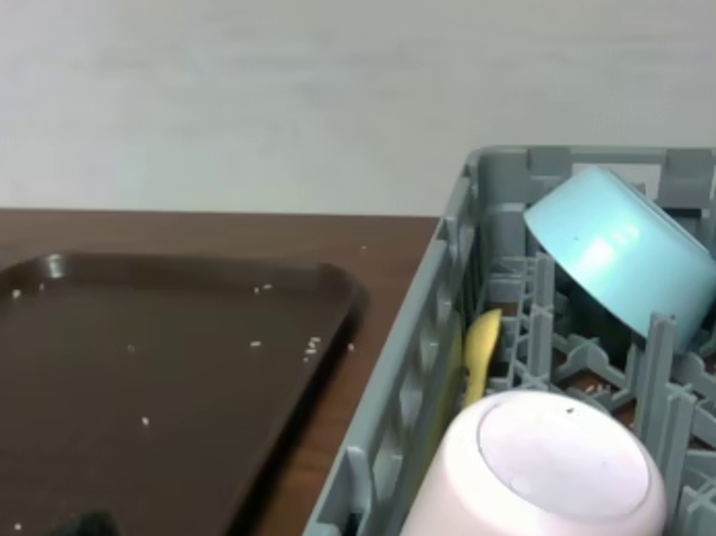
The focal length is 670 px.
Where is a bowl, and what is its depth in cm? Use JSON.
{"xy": [615, 241], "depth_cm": 33.3}
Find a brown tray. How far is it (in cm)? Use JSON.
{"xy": [90, 344], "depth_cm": 45.7}
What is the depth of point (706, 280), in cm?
33.6
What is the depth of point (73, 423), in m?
0.38
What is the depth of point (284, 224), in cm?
62.7
